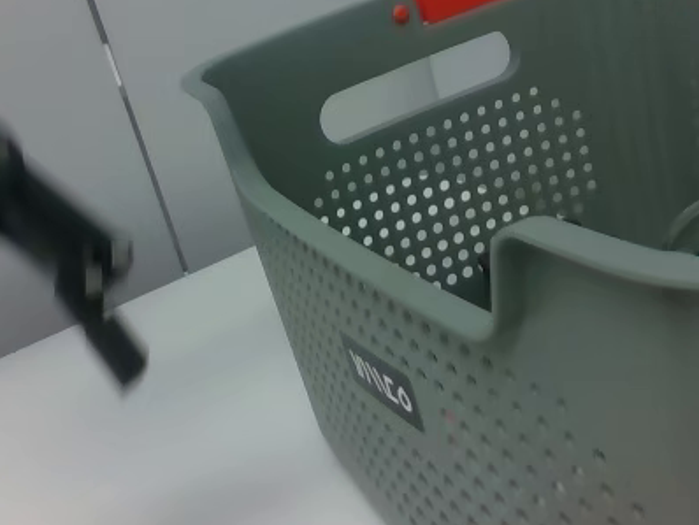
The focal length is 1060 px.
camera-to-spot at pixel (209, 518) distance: 0.50 metres
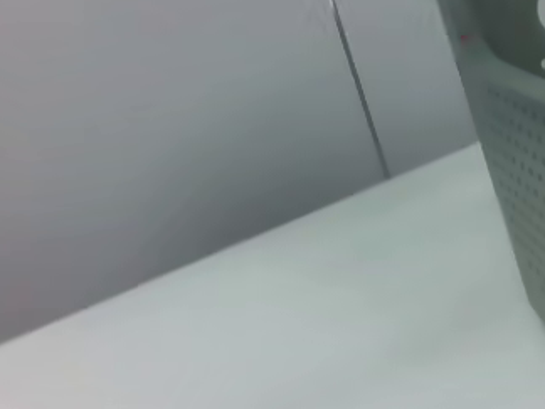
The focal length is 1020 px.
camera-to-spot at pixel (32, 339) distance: 0.74 metres
